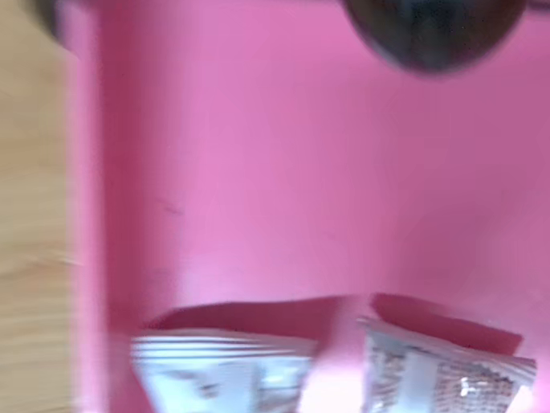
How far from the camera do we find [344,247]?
0.171 meters

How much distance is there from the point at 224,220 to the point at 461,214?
0.248 feet

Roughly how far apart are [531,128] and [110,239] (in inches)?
5.02

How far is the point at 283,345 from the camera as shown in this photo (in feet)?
0.513

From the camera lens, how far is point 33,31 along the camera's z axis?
11.16 inches

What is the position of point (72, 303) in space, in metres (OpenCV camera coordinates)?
(-0.082, 0.039, 0.247)

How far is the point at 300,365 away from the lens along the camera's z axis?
0.151 m

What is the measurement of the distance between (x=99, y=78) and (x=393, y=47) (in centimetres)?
9.6

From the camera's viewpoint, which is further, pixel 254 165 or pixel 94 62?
pixel 254 165

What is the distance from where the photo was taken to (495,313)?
0.161 meters

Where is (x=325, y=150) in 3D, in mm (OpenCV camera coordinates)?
(17, -16, 174)

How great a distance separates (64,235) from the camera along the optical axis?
0.839 ft

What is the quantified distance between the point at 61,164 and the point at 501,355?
0.203 meters

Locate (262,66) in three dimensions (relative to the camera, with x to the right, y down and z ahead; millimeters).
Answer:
(-2, -40, 177)

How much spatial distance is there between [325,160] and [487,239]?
0.057 metres

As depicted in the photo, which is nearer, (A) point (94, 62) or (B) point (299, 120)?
(A) point (94, 62)

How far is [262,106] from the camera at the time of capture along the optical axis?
0.178 m

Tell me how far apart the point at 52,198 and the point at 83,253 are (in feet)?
0.378

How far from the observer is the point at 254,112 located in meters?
0.178

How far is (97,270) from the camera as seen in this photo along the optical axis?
6.20 inches
